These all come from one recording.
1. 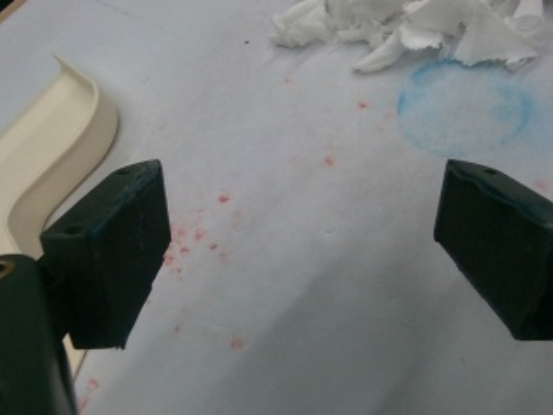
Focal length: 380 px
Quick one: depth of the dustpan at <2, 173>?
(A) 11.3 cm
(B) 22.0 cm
(B) 22.0 cm
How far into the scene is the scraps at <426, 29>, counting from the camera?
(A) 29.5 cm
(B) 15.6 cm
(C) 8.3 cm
(B) 15.6 cm
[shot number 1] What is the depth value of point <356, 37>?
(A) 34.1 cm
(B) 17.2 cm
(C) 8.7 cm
(B) 17.2 cm
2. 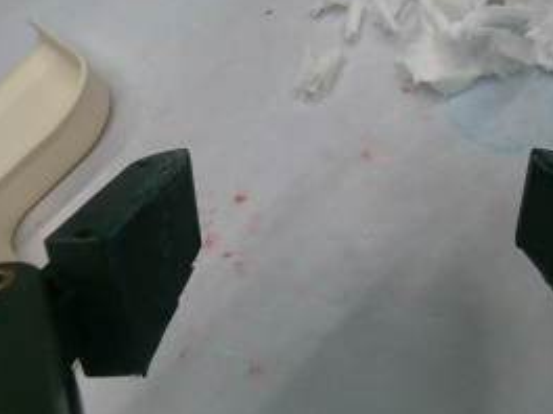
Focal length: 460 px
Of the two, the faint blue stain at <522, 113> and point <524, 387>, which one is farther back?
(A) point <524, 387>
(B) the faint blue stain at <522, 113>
(B) the faint blue stain at <522, 113>
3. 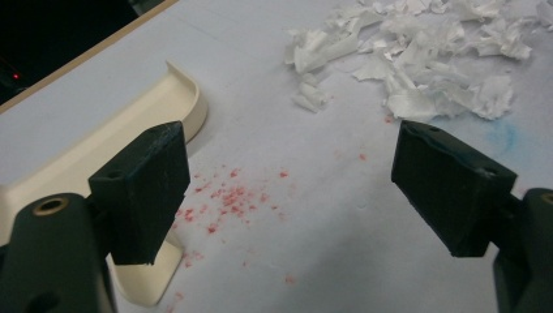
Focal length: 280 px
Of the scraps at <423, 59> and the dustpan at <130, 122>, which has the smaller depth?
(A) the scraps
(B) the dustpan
(A) the scraps
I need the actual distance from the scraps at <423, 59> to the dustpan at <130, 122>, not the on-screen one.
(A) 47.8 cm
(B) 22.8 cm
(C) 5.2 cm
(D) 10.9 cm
(B) 22.8 cm
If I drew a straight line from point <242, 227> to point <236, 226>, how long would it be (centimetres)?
0.3 cm.
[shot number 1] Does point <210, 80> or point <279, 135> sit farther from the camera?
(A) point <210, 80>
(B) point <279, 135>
(A) point <210, 80>
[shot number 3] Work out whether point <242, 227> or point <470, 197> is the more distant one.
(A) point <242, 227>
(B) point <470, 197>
(A) point <242, 227>
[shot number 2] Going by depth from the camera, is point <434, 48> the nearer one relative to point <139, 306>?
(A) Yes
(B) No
(B) No
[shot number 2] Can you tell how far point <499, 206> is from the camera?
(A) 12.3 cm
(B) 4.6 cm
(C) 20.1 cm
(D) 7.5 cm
(A) 12.3 cm
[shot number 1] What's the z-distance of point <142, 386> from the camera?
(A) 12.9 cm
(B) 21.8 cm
(A) 12.9 cm
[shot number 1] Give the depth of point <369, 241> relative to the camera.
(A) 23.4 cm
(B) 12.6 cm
(B) 12.6 cm
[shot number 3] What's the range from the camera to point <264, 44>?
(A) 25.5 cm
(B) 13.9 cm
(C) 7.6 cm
(A) 25.5 cm
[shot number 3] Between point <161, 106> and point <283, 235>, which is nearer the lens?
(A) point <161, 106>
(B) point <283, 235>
(B) point <283, 235>
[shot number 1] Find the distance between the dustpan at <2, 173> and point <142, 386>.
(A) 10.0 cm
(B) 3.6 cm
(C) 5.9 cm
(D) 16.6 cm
(D) 16.6 cm
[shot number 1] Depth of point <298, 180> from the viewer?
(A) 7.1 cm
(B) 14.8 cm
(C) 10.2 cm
(B) 14.8 cm
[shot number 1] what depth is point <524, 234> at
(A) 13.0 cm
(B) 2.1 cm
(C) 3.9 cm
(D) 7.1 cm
(D) 7.1 cm
